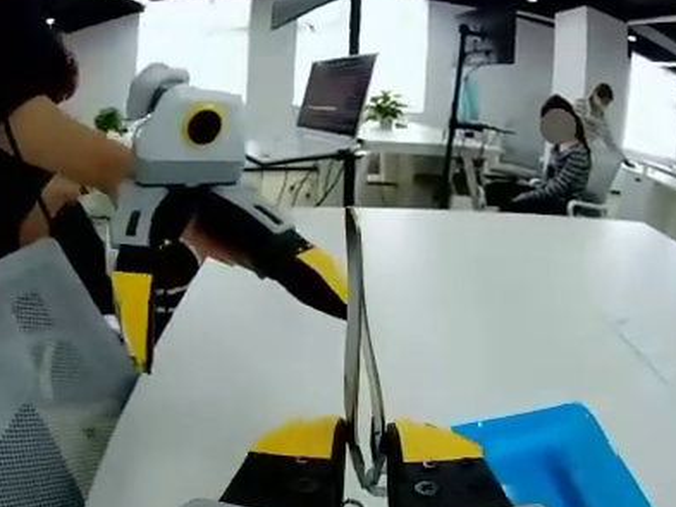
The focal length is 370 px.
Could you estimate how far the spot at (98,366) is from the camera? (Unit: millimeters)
279
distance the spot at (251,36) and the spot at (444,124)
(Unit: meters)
2.672
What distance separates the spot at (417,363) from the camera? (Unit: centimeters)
34.4
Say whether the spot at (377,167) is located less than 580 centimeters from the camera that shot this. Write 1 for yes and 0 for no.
1
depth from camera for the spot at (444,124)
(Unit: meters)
4.173
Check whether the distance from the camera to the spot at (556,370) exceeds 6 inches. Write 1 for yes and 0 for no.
1
